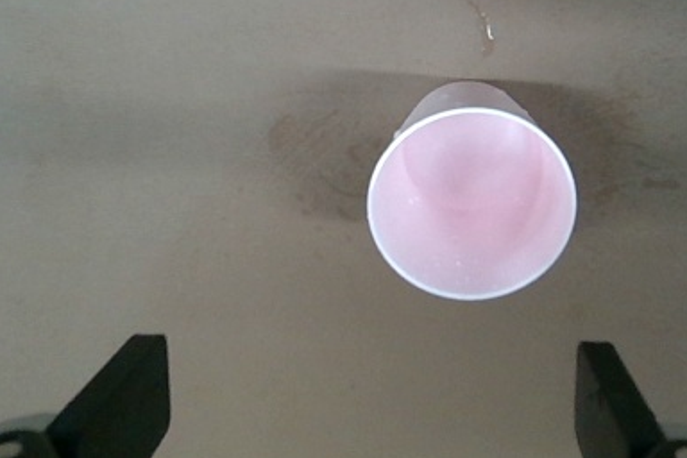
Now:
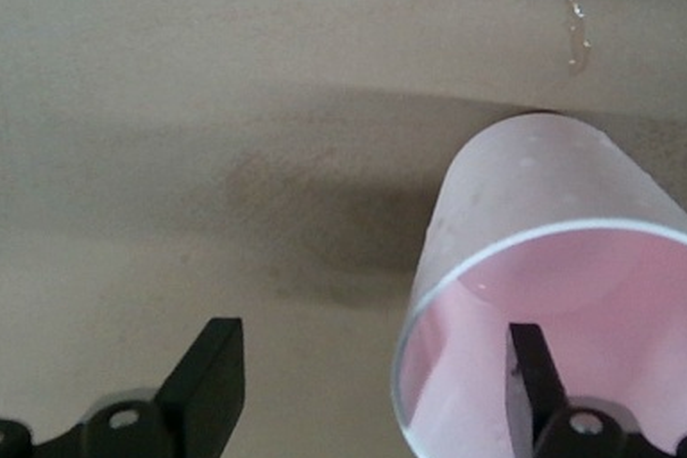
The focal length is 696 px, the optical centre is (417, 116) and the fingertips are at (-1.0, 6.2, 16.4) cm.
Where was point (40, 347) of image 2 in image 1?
[144, 257]
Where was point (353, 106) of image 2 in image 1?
[349, 82]
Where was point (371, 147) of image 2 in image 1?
[361, 108]
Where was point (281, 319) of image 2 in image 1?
[305, 231]
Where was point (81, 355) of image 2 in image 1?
[171, 261]
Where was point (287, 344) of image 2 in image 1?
[309, 250]
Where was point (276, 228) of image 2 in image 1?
[301, 165]
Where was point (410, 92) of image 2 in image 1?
[384, 71]
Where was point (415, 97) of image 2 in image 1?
[388, 74]
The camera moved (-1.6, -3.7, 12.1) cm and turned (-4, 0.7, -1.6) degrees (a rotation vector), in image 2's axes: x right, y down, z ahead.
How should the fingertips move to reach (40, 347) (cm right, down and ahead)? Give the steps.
In image 1: (144, 257)
Lens distortion: small
Without the rotation = (144, 257) rotated by (4, -0.7, 1.6) degrees = (134, 200)
Disparity in y = 200 − 347 = -147 px
Pixels from centre = 200 − 116 = 84 px
Depth = (focal length × move down − pixels from centre × move ahead) ÷ disparity = (696 × (-3.7) − 84 × 12.1) ÷ (-147) = (-2575.2 − 1016.4) ÷ (-147) = -3591.6 ÷ (-147) = 24.4 cm
Right of the camera = (x − centre x) × depth ÷ focal length = (40 − 417) × 24.4 ÷ 696 = -13.2 cm
Down from the camera = (y − centre y) × depth ÷ focal length = (347 − 116) × 24.4 ÷ 696 = 8.1 cm
From the fingertips = (right, down, depth) − fingertips = (-13.2, 8.1, 24.4) − (-1.0, 6.2, 16.4) = (-12.2, 1.9, 8.0) cm
Is that point where the fingertips would close? no
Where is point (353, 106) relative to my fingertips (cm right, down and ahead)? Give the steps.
In image 1: (349, 82)
Lens distortion: small
Without the rotation = (349, 82) rotated by (4, -0.7, 1.6) degrees = (342, 31)
Disparity in y = 31 − 106 = -75 px
Pixels from centre = 31 − 116 = -85 px
Depth = (focal length × move down − pixels from centre × move ahead) ÷ disparity = (696 × (-3.7) − (-85) × 12.1) ÷ (-75) = (-2575.2 − (-1028.5)) ÷ (-75) = -1546.7 ÷ (-75) = 20.6 cm
Right of the camera = (x − centre x) × depth ÷ focal length = (353 − 417) × 20.6 ÷ 696 = -1.9 cm
Down from the camera = (y − centre y) × depth ÷ focal length = (106 − 116) × 20.6 ÷ 696 = -0.3 cm
From the fingertips = (right, down, depth) − fingertips = (-1.9, -0.3, 20.6) − (-1.0, 6.2, 16.4) = (-0.9, -6.5, 4.2) cm
Is that point where the fingertips would close? no
